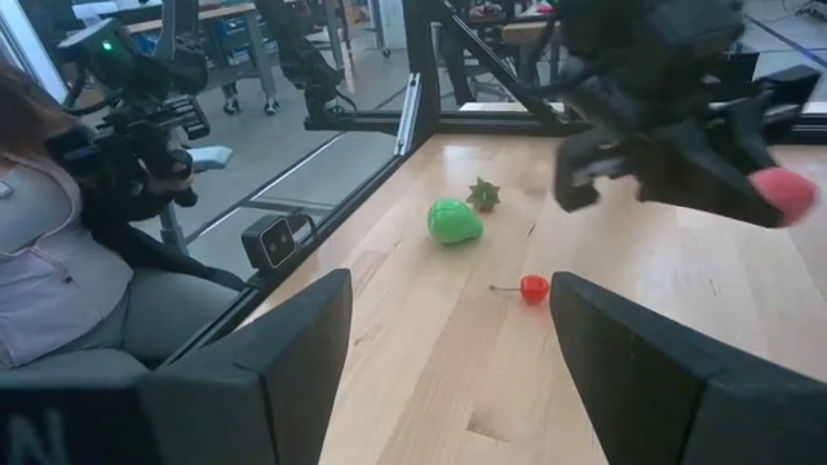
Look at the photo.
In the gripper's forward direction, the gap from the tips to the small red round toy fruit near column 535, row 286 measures 22.7 cm.
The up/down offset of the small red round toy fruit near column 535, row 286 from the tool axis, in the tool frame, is 11.7 cm down.
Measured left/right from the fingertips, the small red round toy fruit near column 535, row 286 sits 9.7 cm right.
